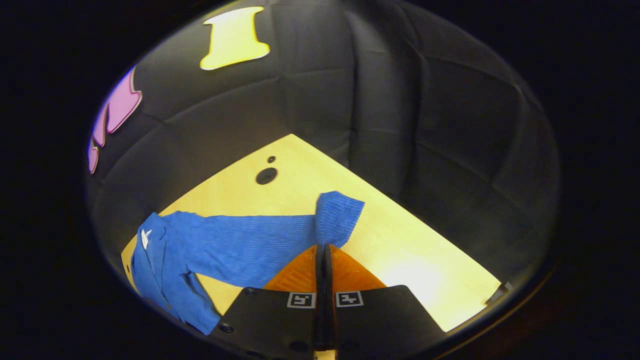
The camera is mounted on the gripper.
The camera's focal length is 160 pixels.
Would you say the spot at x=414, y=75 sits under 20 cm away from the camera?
no
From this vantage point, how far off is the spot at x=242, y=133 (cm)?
approx. 38.2 cm
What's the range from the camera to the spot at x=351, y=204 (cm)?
approx. 24.2 cm
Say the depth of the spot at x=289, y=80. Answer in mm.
approx. 352 mm
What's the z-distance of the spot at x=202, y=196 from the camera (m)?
approx. 0.320 m
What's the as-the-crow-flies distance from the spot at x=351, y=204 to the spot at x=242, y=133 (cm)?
approx. 35.4 cm
